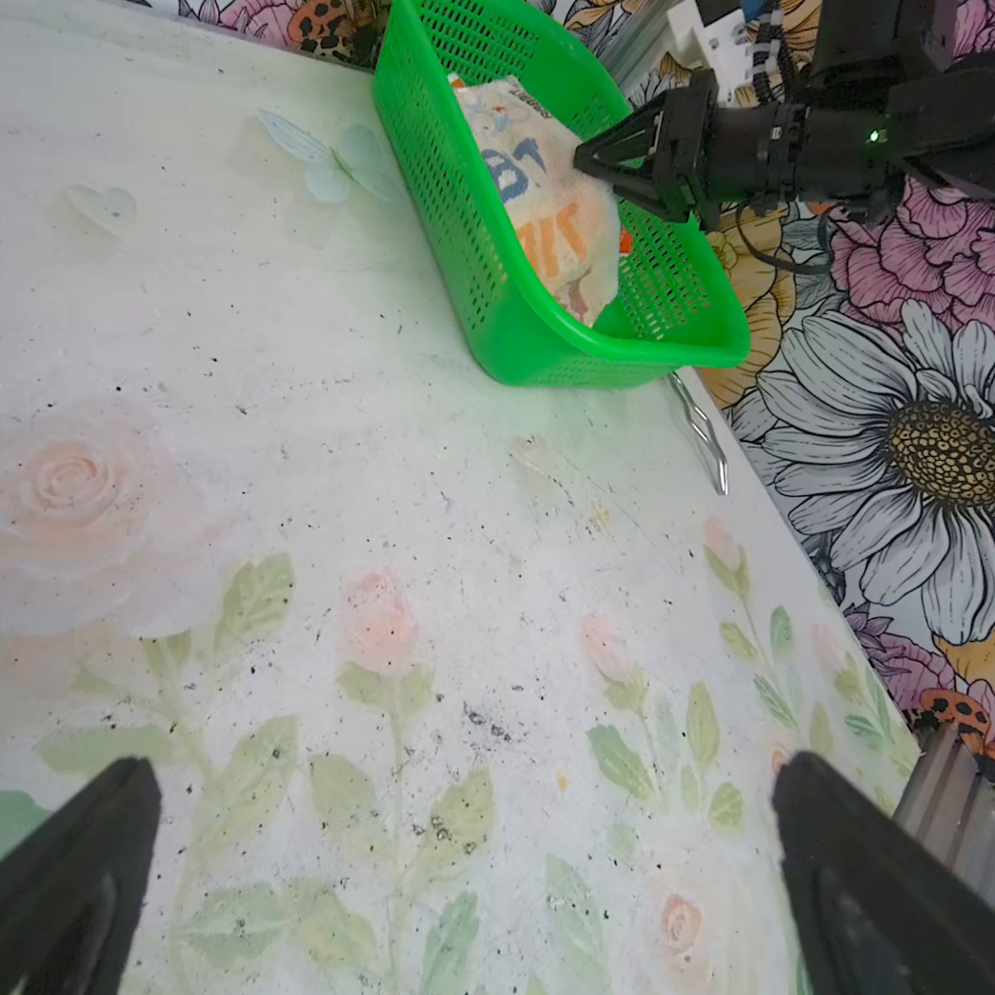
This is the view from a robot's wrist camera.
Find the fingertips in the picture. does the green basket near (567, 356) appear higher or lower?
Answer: Higher.
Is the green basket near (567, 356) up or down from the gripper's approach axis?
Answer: Down.
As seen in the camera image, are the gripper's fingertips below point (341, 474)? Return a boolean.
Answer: True.
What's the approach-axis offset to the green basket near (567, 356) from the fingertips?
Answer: 0.334 m.
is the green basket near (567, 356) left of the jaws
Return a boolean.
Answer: False
